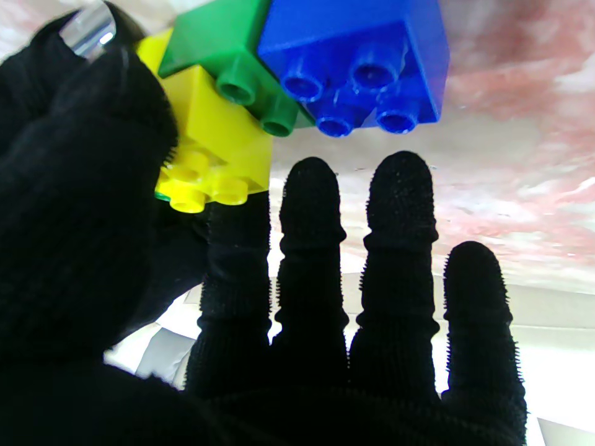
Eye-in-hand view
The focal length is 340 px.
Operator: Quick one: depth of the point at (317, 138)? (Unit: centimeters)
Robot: 14.8 centimeters
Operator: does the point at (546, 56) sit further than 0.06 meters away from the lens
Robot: yes
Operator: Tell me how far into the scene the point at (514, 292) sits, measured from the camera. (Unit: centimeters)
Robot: 35.8 centimeters
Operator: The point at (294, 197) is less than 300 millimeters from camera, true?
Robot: yes
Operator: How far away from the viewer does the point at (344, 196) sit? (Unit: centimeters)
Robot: 21.4 centimeters
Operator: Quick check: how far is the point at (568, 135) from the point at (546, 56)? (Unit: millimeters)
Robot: 40 millimeters
